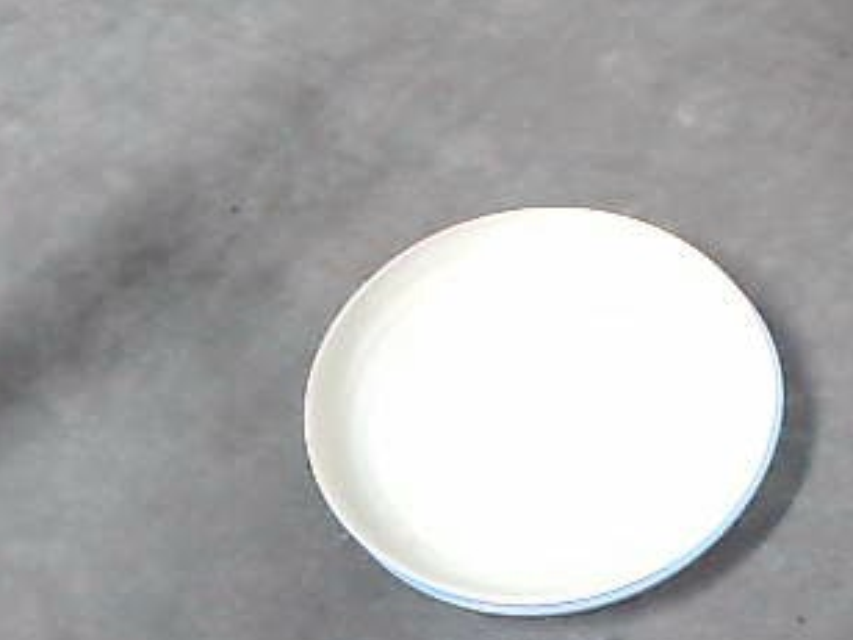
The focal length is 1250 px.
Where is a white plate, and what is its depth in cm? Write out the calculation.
Pixel: (549, 394)
Endpoints: (385, 565), (698, 252)
Apparent span = sqrt((698 - 385)^2 + (565 - 252)^2) = 443 px
Real span: about 19.8 cm
Depth = focal length * real span / apparent span = 1250 * 19.8 / 443 = 55.9 cm
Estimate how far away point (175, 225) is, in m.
0.675
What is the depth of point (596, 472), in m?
0.528
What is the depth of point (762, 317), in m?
0.575
